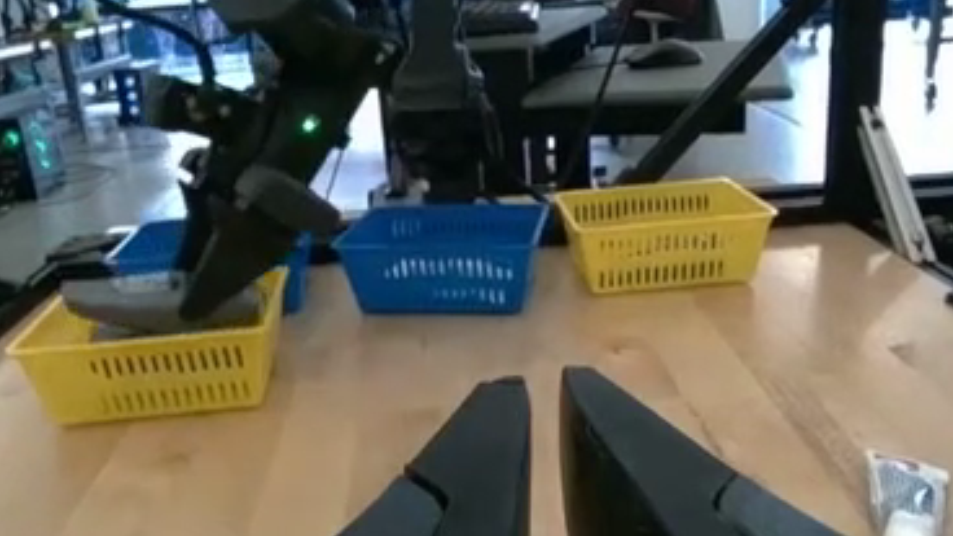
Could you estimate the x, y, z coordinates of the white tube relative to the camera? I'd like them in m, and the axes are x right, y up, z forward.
[0.204, -0.105, 0.377]
